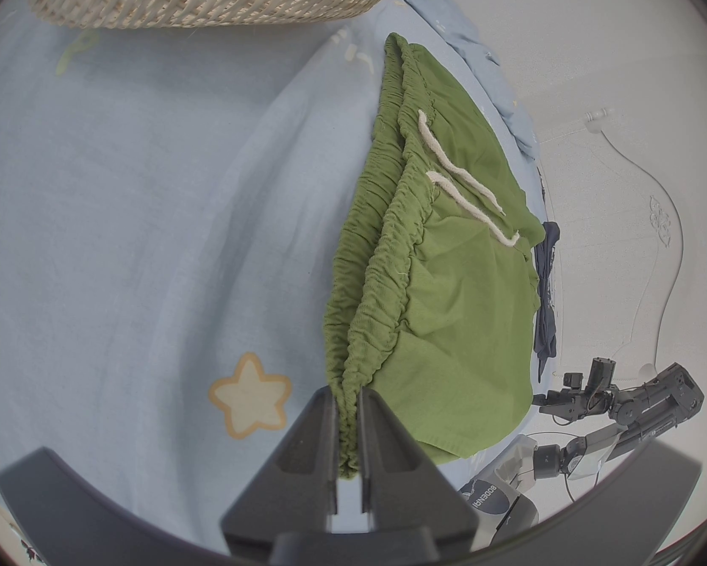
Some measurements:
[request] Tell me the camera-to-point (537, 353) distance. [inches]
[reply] 18.1 inches
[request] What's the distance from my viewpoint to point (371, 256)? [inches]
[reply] 4.3 inches
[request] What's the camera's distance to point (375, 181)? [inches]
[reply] 4.7 inches
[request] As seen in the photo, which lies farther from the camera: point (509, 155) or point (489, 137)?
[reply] point (509, 155)
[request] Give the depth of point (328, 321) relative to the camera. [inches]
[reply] 3.9 inches
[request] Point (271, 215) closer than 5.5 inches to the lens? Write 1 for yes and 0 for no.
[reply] 1
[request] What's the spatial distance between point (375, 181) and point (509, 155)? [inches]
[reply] 23.5 inches
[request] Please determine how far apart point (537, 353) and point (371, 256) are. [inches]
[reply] 24.4 inches
